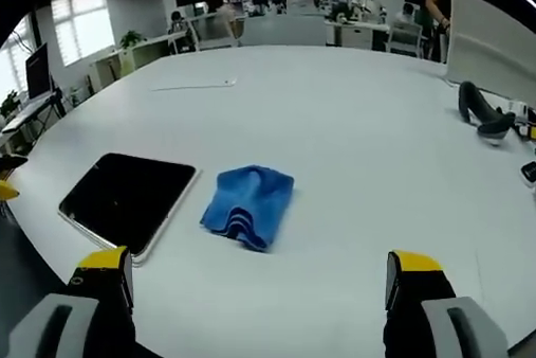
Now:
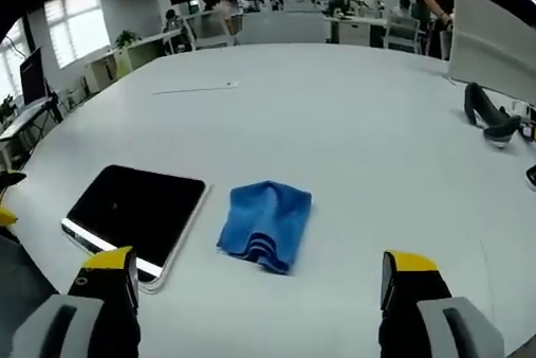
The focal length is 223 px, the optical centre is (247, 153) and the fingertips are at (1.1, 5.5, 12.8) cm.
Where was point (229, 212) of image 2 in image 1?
[215, 193]
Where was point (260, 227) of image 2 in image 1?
[241, 204]
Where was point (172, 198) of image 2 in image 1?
[164, 182]
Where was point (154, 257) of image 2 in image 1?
[142, 234]
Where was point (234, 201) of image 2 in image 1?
[220, 184]
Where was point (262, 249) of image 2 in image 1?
[241, 224]
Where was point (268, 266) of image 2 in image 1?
[246, 242]
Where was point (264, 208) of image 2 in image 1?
[247, 189]
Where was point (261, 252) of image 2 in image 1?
[240, 228]
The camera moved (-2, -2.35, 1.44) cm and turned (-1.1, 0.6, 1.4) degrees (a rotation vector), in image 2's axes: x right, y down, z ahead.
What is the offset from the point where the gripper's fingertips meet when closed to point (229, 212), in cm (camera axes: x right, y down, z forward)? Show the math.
Same point in image 1: (215, 193)
Lens distortion: small
With the camera's turn undone = (215, 193) rotated by (1.1, -0.6, -1.4) degrees = (214, 189)
Disparity in y = 189 - 212 = -23 px
Pixels from centre = 189 - 153 = 36 px
Depth = (focal length * move down - pixels from centre * move ahead) / disparity = (223 * (-2.35) - 36 * 1.44) / (-23) = (-524.05 - 51.84) / (-23) = -575.89 / (-23) = 25.0 cm
Right of the camera = (x - centre x) * depth / focal length = (229 - 247) * 25.0 / 223 = -2.0 cm
Down from the camera = (y - centre y) * depth / focal length = (212 - 153) * 25.0 / 223 = 6.6 cm
Offset = (right, down, depth) - fingertips = (-2.0, 6.6, 25.0) - (1.1, 5.5, 12.8) = (-3.1, 1.1, 12.2) cm
Would the fingertips close on that exact spot? no
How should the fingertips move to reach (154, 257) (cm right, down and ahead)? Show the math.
Same point in image 1: (142, 234)
Lens distortion: too large to triangulate
Depth ~ 21.3 cm
Right of the camera ~ -10.3 cm
Down from the camera ~ 11.6 cm
Offset = (right, down, depth) - fingertips = (-10.3, 11.6, 21.3) - (1.1, 5.5, 12.8) = (-11.4, 6.1, 8.5) cm
Would the fingertips close on that exact spot? no
